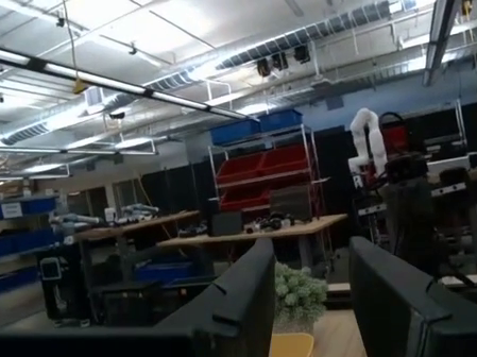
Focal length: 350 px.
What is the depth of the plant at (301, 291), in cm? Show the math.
Real size: about 9.4 cm
Edges: (301, 270), (301, 323)
Size in the image = 323 - 270 = 53 px
Distance = focal length * real size / size in the image = 350 * 9.4 / 53 = 62.1 cm
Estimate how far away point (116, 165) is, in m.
4.971
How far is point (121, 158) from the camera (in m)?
5.005
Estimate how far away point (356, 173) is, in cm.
280.7
